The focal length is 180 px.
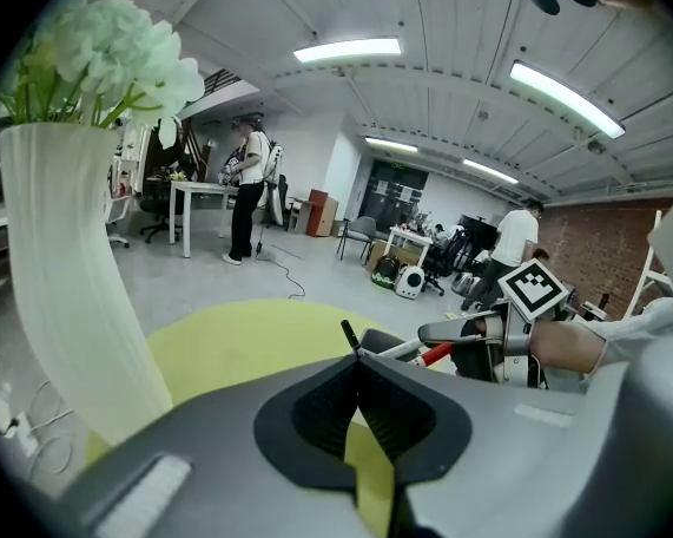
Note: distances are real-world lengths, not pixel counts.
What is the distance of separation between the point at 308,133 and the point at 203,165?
2.57 metres

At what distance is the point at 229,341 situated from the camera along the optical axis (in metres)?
0.23

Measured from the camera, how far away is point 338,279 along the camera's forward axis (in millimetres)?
2176

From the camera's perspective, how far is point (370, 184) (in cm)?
464.4

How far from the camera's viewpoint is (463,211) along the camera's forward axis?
3959 millimetres

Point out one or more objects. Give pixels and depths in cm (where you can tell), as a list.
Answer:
- holder (383,342): 24.6 cm
- vase (68,293)

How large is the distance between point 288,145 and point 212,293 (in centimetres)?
391.0

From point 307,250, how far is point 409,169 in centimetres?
360.2

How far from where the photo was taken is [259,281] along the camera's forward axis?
1663 mm

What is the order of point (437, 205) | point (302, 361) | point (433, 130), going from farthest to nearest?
point (437, 205) → point (433, 130) → point (302, 361)

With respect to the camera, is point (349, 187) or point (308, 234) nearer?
point (308, 234)

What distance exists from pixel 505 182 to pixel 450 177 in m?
1.40

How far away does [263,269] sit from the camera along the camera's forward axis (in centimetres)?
190.3

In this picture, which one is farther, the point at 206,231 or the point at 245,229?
the point at 206,231

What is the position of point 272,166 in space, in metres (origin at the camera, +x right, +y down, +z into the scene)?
(-0.672, -1.054, 1.681)

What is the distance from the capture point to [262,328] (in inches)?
10.98

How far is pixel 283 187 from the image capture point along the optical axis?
3.29m

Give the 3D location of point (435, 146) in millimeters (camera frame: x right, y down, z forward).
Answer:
(2064, -2657, 3063)
